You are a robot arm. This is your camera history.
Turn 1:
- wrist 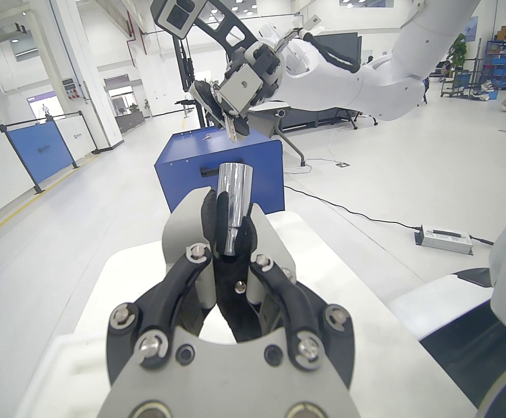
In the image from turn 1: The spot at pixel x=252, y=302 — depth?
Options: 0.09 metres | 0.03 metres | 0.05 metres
0.09 metres
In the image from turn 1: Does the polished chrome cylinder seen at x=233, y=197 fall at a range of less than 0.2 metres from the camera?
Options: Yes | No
Yes
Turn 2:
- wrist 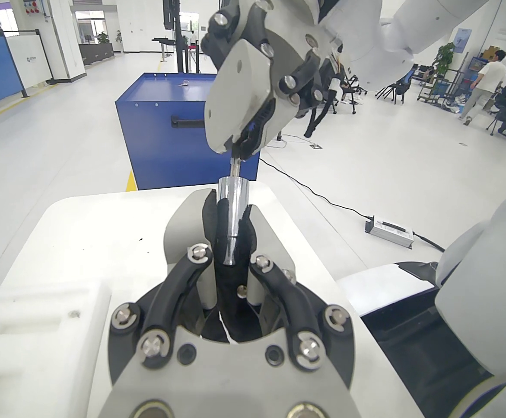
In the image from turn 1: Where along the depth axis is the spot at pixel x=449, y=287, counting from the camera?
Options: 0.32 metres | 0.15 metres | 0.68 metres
0.68 metres
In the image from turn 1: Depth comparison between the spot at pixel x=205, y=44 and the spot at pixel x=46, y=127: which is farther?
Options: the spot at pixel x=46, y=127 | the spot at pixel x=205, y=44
the spot at pixel x=205, y=44
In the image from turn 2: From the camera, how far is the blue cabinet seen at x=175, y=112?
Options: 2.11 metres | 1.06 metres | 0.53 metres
0.53 metres
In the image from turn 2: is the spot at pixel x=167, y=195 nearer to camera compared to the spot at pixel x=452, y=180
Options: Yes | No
Yes
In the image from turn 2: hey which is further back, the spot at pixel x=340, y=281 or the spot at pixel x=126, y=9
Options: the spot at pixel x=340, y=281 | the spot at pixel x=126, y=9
the spot at pixel x=126, y=9
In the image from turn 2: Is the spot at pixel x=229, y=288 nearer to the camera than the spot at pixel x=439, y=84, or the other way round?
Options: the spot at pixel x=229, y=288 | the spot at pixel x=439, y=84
the spot at pixel x=229, y=288
